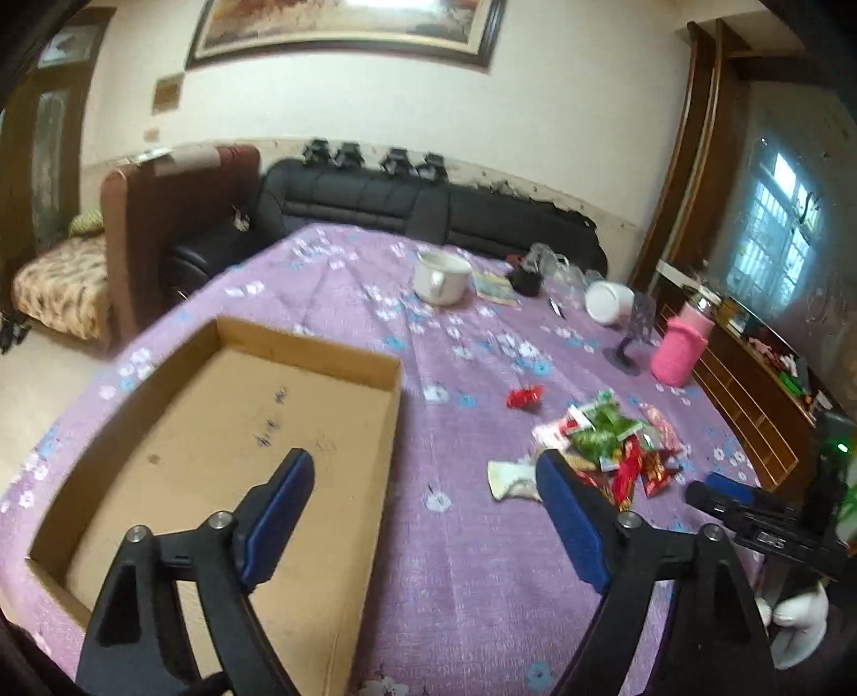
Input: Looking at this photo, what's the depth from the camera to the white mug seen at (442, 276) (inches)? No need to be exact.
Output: Approximately 18 in.
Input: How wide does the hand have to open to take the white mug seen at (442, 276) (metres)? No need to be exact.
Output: Around 0.08 m across.
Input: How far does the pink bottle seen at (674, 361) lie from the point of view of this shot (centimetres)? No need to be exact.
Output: Its depth is about 45 cm.
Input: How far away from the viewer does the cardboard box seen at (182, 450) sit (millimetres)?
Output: It's about 198 mm away.
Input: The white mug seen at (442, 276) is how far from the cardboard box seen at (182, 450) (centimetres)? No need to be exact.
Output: Just about 37 cm.
